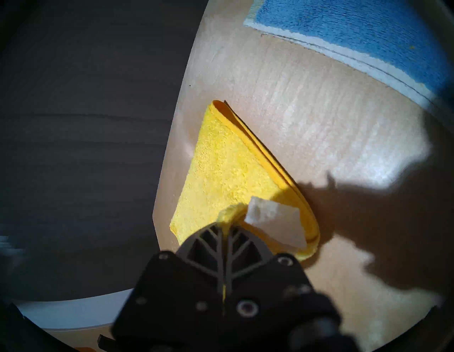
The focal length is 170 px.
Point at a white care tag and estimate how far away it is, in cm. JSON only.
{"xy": [276, 219], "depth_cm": 11.4}
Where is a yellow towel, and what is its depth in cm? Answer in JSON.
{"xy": [232, 168], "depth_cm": 20.5}
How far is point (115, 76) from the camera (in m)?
0.709
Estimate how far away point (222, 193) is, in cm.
22.6
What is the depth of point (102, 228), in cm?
149.2
